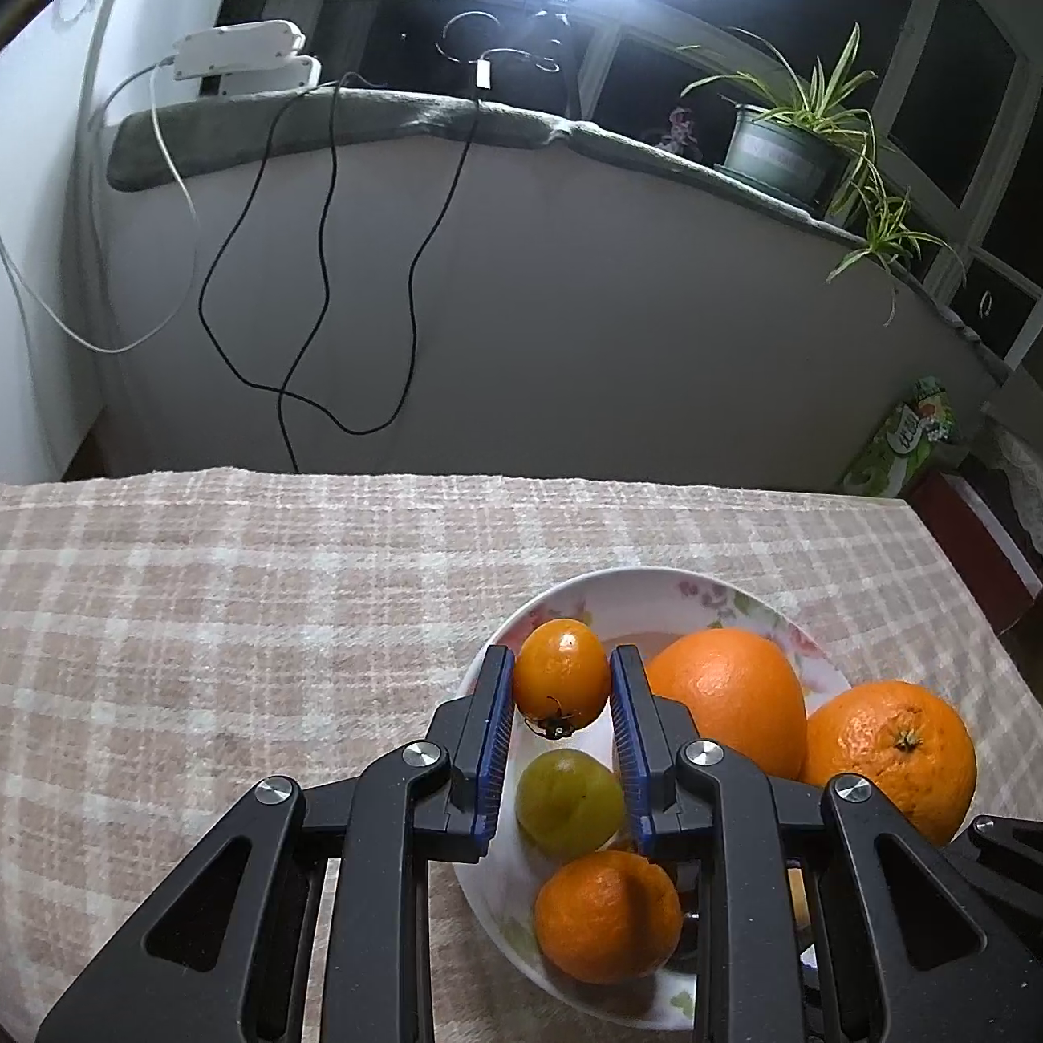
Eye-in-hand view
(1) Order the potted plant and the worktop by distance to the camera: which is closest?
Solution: The worktop.
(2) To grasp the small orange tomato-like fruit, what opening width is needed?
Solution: 23 millimeters.
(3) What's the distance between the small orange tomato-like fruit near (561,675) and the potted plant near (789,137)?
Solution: 644 millimeters.
